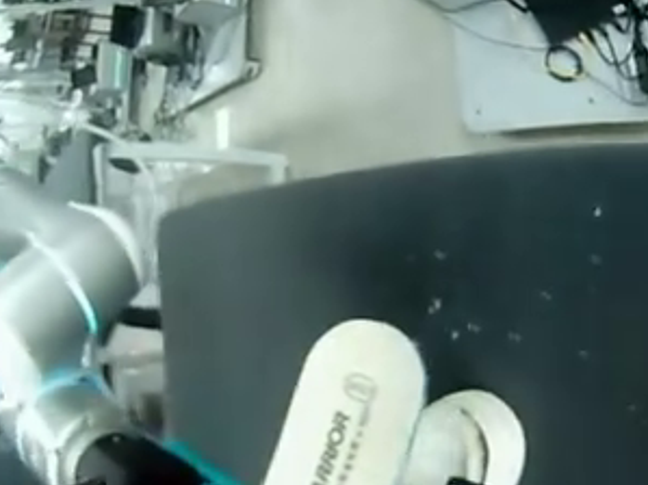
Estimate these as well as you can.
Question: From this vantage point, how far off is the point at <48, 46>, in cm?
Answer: 299.8 centimeters

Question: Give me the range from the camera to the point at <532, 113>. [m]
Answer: 0.907 meters

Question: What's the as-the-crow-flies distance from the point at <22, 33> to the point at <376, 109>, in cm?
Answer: 304.7 centimeters

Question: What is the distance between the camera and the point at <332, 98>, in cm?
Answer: 147.8 centimeters

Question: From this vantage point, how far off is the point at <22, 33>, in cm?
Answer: 271.3 centimeters

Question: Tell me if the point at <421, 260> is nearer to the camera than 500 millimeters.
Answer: yes

